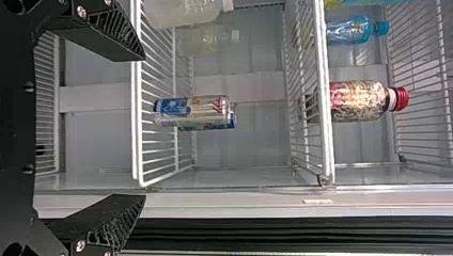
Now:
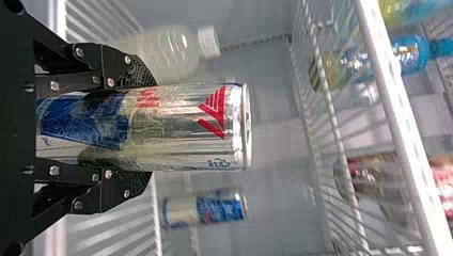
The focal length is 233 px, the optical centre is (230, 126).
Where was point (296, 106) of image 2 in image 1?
[281, 61]
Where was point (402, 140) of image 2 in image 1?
[319, 63]
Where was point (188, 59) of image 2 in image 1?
[213, 10]
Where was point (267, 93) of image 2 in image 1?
[261, 48]
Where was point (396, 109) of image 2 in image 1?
[320, 48]
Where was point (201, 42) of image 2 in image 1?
[223, 0]
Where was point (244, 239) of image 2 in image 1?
[229, 154]
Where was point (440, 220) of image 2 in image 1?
[327, 99]
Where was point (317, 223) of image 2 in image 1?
[283, 147]
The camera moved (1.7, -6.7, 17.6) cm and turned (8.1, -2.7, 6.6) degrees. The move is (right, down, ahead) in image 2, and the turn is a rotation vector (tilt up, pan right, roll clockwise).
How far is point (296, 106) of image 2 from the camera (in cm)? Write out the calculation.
In image 1: (281, 61)
Lens distortion: small
With the camera's turn undone = (281, 61) rotated by (-8.1, 2.7, -6.6) degrees = (285, 89)
Parallax in y = 89 − 106 = -17 px
Pixels from centre = 89 − 126 = -37 px
Depth = (focal length × move down − pixels from centre × move ahead) / parallax = (233 × (-6.7) − (-37) × 17.6) / (-17) = (-1561.1 − (-651.2)) / (-17) = -909.9 / (-17) = 53.5 cm
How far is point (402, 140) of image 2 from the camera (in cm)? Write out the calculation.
In image 1: (319, 63)
Lens distortion: small
With the camera's turn undone = (319, 63) rotated by (-8.1, 2.7, -6.6) degrees = (323, 86)
Parallax in x = 323 − 402 = -79 px
Pixels from centre = 323 − 230 = 93 px
Depth = (focal length × move right − pixels from centre × move ahead) / parallax = (233 × 1.7 − 93 × 17.6) / (-79) = (396.1 − 1636.8) / (-79) = -1240.7 / (-79) = 15.7 cm
